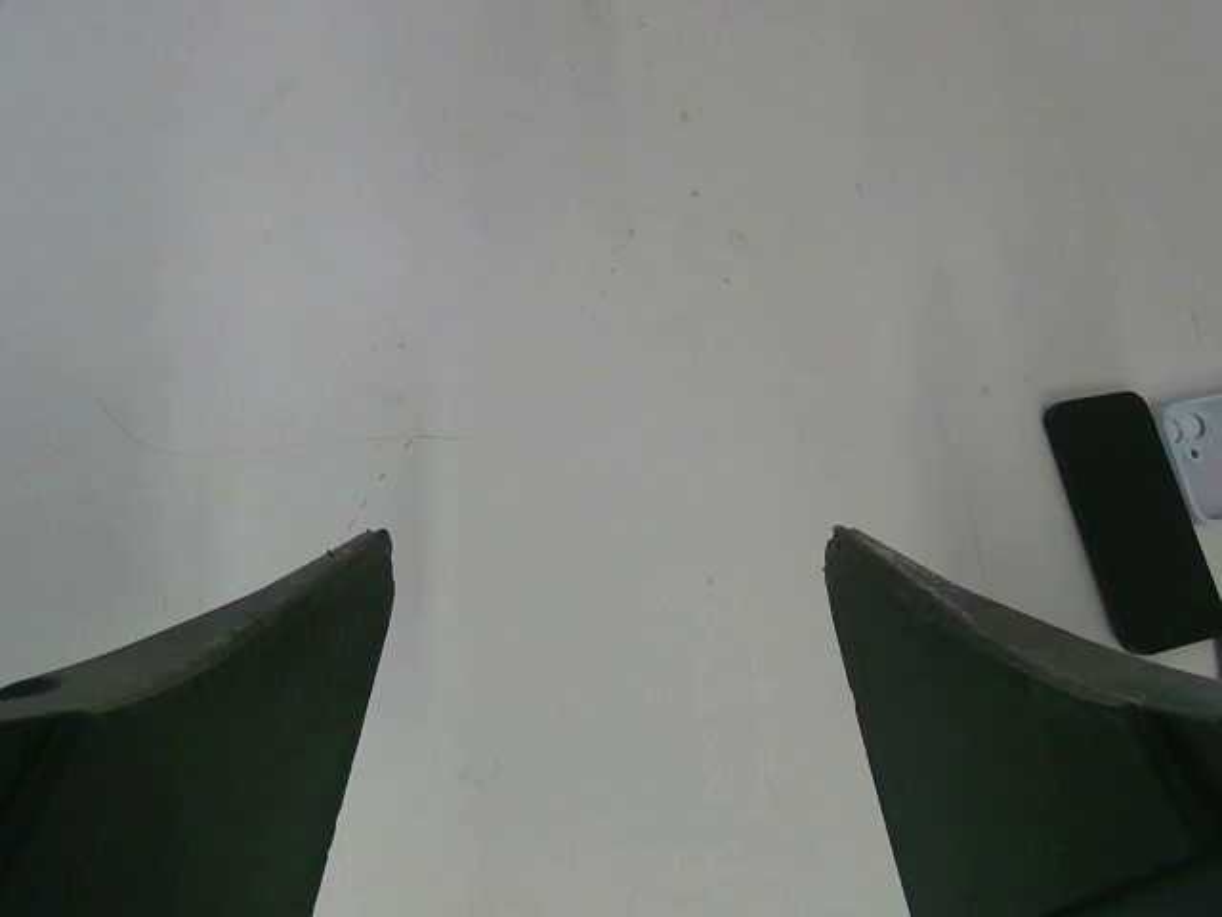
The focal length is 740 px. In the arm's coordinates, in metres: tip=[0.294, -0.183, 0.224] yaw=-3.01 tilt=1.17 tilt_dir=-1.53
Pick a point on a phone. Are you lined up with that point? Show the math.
Phone: pixel (1121, 488)
Going straight down, the gripper lands at: (523, 612)
Error right in the picture ≈ 0.342 m
Error up in the picture ≈ 0.070 m
Picture right, in the arm's axes = (cos(yaw), sin(yaw)) = (cos(-3.01), sin(-3.01)) = (-0.991, -0.131)
Picture up, in the arm's axes = (-sin(yaw), cos(yaw)) = (0.131, -0.991)
Move = error right * picture right + error up * picture up = 0.342 * (-0.991, -0.131) + 0.070 * (0.131, -0.991) = (-0.330, -0.114) m
Goal = tip + move = (0.294, -0.183) + (-0.330, -0.114) = (-0.036, -0.297) m
Length of the move = sqrt((-0.330)^2 + (-0.114)^2) = 0.349 m
Lined up (within 0.02 m)? 0.349 >= 0.02, so no
